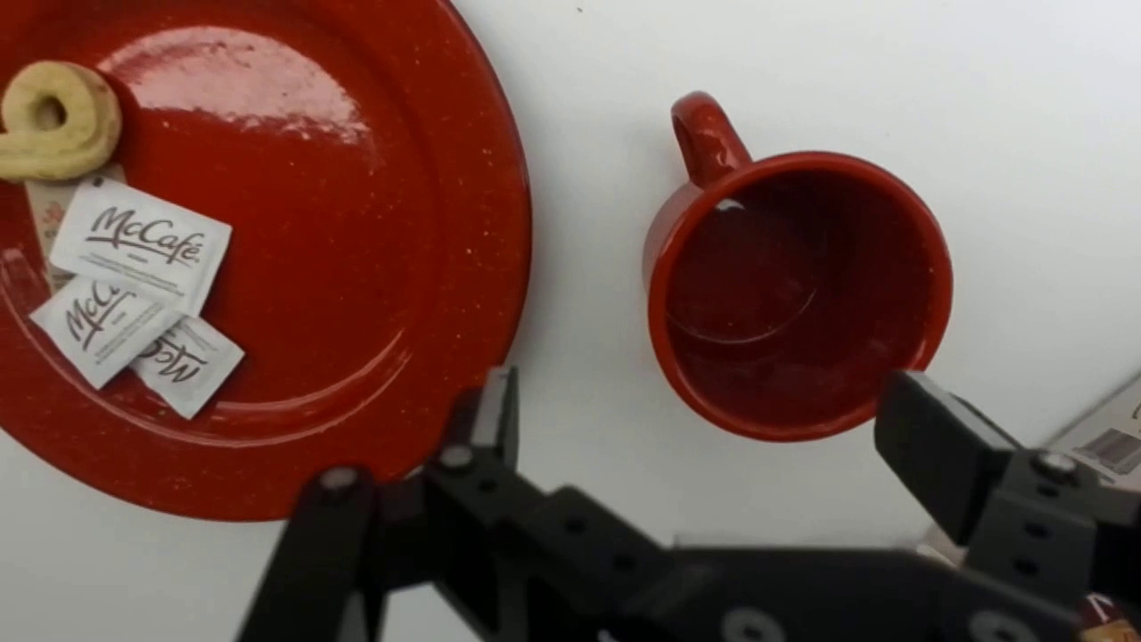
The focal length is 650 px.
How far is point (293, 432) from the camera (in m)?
0.29
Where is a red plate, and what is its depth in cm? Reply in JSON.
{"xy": [318, 126], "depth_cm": 26.6}
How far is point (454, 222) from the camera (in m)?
0.27
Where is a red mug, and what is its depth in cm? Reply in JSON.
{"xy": [798, 259], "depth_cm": 27.5}
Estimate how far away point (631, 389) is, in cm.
29.5
